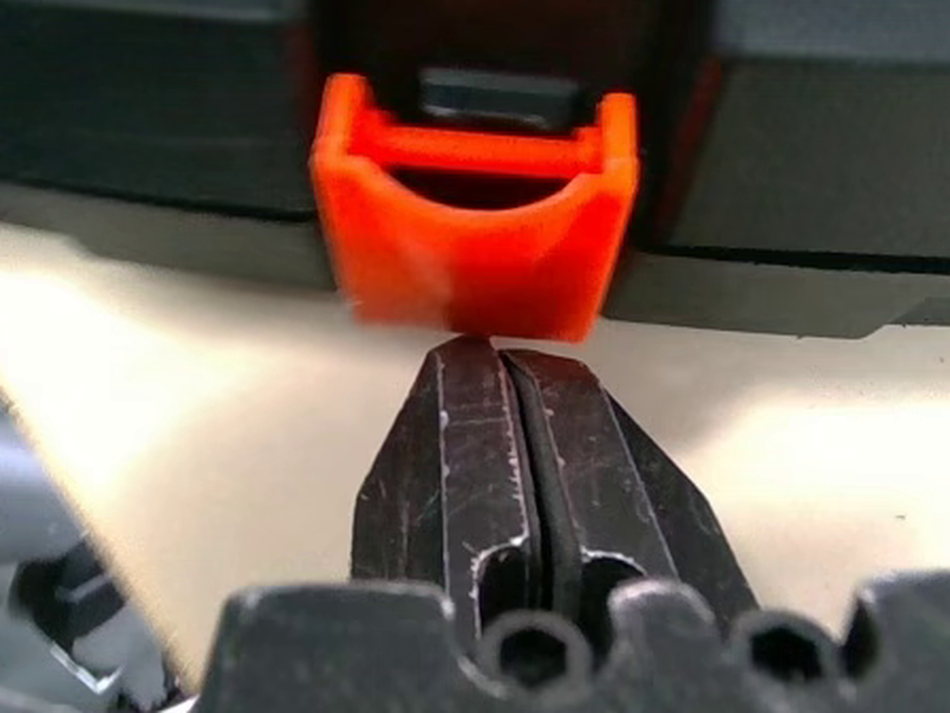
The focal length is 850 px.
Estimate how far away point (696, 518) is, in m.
0.069
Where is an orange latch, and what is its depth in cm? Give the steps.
Position in the image: (476, 232)
Endpoints: (314, 198), (629, 220)
Size in pixels = √((629 - 314)² + (220 - 198)²) = 316 px
Physical size ≈ 2.8 cm
Depth = focal length · physical size / size in pixels = 850 · 2.8 / 316 = 7.5 cm
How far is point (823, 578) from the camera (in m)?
0.111
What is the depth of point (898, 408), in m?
0.118
